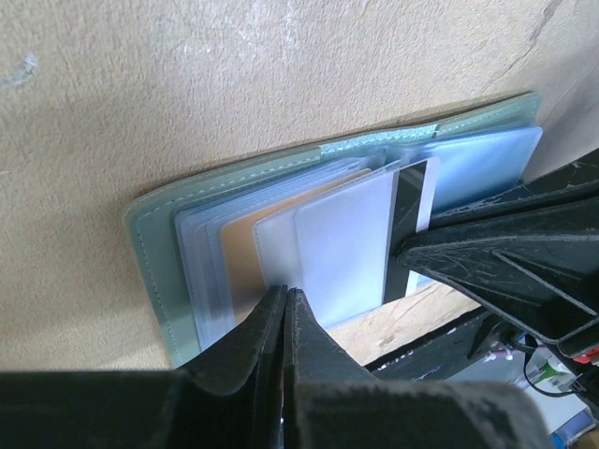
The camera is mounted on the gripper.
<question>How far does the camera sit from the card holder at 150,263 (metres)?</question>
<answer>about 0.116 m</answer>
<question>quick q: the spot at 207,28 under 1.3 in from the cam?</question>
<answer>nope</answer>
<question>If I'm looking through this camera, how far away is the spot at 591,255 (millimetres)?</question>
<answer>about 149 mm</answer>
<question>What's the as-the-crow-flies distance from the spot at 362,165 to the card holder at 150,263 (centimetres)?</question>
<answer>about 7.2 cm</answer>
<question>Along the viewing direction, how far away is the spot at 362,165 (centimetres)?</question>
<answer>about 13.0 cm</answer>
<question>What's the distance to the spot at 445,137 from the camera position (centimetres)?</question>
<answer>about 14.3 cm</answer>
